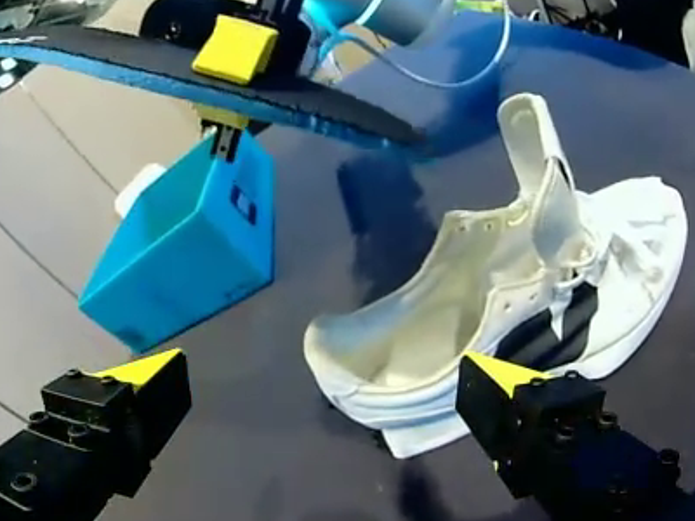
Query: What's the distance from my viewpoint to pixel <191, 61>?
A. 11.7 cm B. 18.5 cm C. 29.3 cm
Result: A
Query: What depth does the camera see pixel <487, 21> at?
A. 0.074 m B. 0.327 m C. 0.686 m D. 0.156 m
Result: C
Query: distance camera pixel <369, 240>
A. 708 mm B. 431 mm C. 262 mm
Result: B
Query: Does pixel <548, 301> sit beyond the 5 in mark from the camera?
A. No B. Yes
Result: B
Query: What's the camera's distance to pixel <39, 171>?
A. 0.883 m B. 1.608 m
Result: B
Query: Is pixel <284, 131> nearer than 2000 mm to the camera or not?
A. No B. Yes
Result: B
